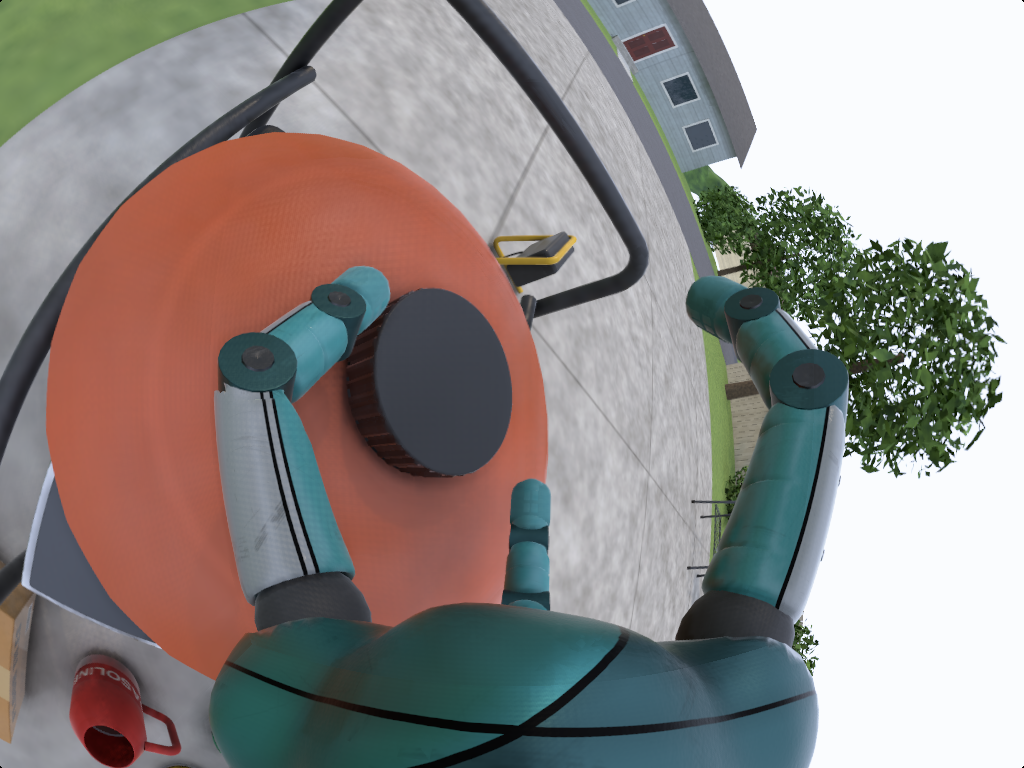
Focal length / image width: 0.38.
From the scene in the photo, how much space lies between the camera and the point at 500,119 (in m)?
1.392

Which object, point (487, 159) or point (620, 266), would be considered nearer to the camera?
point (487, 159)

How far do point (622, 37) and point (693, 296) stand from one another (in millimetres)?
18451

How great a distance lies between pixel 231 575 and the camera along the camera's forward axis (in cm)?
9.7

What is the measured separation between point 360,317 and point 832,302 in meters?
9.902

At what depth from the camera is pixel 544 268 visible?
936 mm

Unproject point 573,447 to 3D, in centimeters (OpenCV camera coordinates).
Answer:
(22.3, 23.0, 137.3)

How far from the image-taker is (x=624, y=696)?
0.84 inches

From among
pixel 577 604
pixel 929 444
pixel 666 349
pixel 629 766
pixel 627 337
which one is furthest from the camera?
pixel 929 444

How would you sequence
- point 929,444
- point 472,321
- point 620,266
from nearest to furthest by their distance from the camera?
point 472,321 < point 620,266 < point 929,444

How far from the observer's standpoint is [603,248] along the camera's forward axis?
208.7 cm

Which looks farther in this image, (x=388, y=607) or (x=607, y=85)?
(x=607, y=85)

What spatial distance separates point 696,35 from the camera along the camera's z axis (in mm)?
10137

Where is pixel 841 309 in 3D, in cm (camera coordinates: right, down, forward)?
(655.5, -148.2, 558.6)

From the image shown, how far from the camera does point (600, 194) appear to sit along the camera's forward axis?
348 millimetres

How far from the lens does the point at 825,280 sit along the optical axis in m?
15.136

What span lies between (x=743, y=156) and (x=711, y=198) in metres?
3.682

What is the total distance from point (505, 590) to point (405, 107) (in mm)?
1254

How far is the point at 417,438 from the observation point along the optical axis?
0.145 meters

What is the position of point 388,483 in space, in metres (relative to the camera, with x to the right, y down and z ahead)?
(-0.053, 0.043, 0.156)

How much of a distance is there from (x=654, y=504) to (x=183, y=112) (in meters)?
2.546

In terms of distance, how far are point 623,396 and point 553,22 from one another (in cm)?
423.7
